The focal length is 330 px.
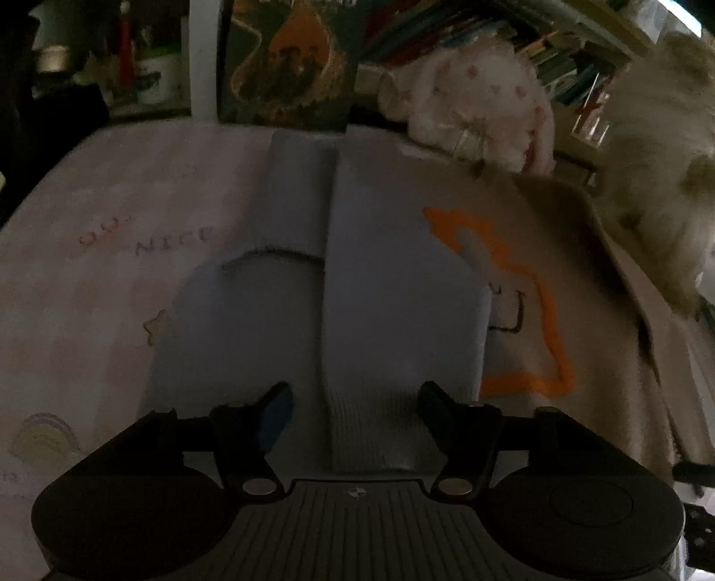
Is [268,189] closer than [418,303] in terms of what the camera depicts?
No

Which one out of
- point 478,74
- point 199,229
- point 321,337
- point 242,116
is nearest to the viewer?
point 321,337

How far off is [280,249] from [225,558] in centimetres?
18.8

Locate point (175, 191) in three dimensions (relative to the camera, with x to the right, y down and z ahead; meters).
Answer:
(-0.165, -0.105, 0.256)

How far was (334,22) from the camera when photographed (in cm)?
27.3

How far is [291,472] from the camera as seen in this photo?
134 mm

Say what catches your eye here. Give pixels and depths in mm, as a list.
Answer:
- books (447, 31): 354 mm
- blue sleeve (370, 322): 181 mm
- bed sheet (111, 201): 237 mm
- plush toys (483, 116): 333 mm

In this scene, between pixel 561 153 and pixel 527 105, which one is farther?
pixel 561 153

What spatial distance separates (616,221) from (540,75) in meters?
0.282

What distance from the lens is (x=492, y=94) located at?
311 mm

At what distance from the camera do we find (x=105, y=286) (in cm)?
18.3

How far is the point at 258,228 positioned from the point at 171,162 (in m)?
0.172

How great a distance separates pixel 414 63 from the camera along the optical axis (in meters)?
0.342

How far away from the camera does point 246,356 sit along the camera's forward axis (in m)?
0.163

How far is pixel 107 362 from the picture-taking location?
153mm

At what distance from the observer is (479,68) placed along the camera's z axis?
30.0 centimetres

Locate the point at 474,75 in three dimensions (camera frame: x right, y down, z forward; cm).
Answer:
(13.4, -27.2, 30.6)

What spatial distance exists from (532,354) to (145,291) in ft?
0.862
